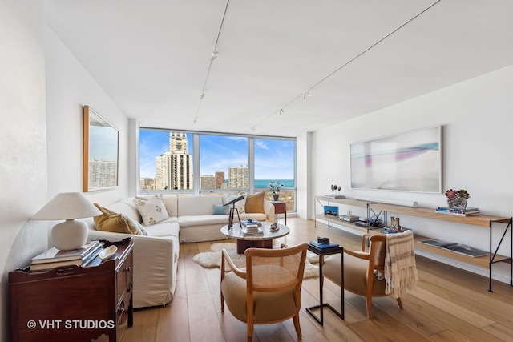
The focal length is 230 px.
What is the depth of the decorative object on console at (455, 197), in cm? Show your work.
Endpoints: (445, 196), (470, 196)
Actual size: about 30.0 cm
Size in the image = 470 - 445 = 25 px
Depth = focal length * actual size / size in the image = 230 * 30.0 / 25 = 276.0 cm
